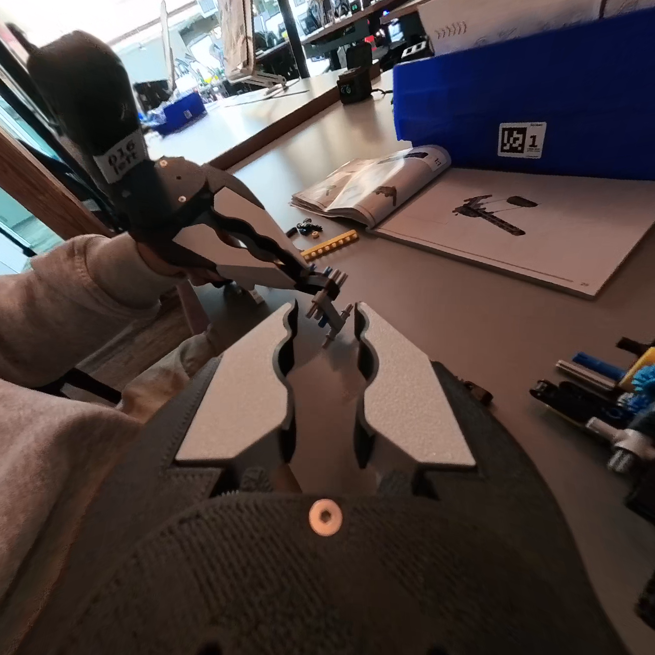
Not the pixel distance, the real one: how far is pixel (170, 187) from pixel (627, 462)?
around 29.9 cm
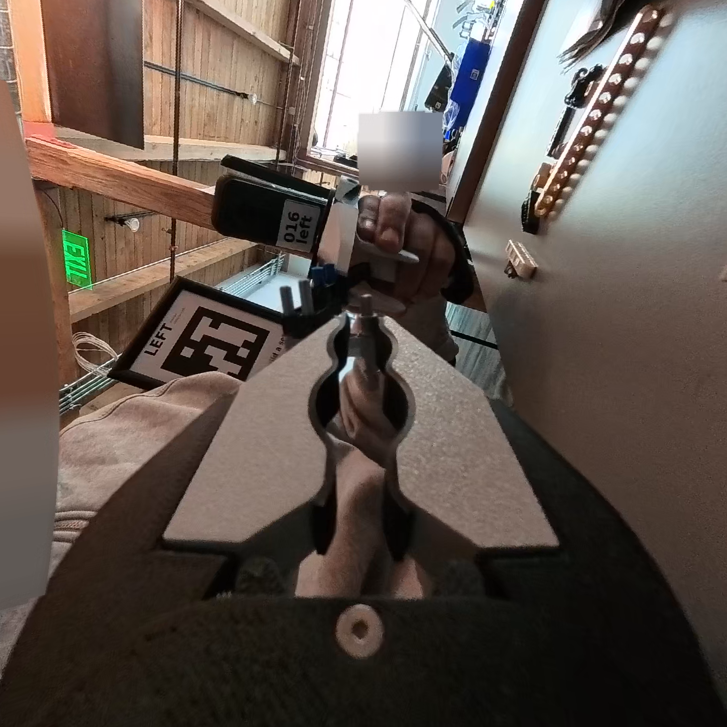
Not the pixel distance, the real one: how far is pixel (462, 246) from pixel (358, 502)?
around 20.0 cm
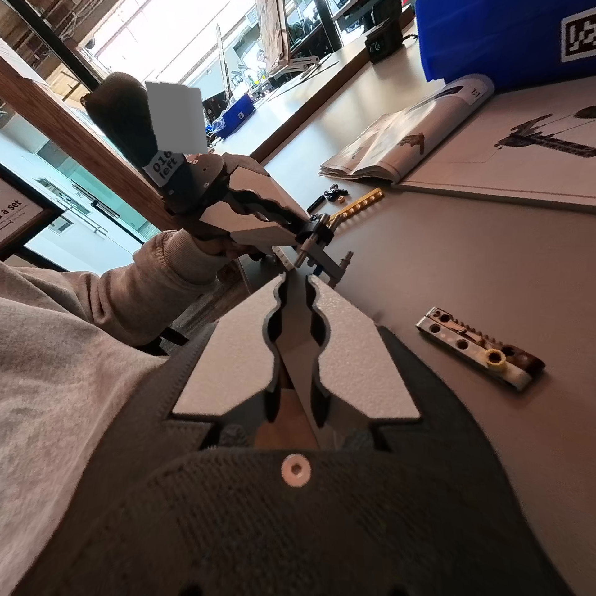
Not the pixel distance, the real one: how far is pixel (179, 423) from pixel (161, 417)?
around 0.5 cm
